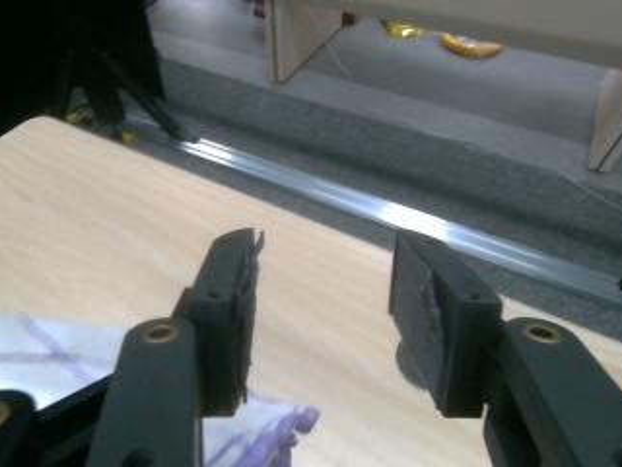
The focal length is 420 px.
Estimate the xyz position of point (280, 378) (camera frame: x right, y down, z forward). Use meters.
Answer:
(-0.023, 0.110, 0.320)

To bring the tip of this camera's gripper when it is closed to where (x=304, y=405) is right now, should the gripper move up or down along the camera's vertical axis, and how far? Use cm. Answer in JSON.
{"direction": "down", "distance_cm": 11.6}

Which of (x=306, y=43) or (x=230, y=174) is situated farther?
(x=306, y=43)

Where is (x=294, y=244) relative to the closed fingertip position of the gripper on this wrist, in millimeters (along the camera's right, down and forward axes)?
(-18, 2, 288)

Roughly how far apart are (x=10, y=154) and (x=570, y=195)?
54.64 inches

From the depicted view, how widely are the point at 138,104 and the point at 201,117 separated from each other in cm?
23.0

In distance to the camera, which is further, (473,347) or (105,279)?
(105,279)

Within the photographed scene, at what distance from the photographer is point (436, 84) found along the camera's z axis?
5.464 ft

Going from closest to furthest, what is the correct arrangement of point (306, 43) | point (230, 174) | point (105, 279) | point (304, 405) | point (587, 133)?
1. point (304, 405)
2. point (105, 279)
3. point (230, 174)
4. point (587, 133)
5. point (306, 43)

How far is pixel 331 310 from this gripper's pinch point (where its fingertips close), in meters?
0.252

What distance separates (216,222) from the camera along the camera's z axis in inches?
16.40

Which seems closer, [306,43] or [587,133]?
[587,133]

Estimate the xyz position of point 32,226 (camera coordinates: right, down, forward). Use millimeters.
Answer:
(-280, -7, 404)

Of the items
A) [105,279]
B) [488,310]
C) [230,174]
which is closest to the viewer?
[488,310]

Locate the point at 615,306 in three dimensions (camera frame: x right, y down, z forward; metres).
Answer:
(0.731, 0.176, 1.058)

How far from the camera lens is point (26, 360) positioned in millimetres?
316

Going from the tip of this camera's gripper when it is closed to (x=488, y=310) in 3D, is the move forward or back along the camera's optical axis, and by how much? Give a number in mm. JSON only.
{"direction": "back", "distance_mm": 41}

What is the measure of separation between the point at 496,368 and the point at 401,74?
70.44 inches

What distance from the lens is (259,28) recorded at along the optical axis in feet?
6.236

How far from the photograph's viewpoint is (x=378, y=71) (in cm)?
171.4

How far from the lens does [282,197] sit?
4.202 ft

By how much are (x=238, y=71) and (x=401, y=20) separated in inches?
26.28

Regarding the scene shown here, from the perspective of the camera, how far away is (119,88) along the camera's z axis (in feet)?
4.470

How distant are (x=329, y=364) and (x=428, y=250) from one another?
256 millimetres

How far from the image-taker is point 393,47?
1.834 meters

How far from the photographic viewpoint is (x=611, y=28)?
1.110 m
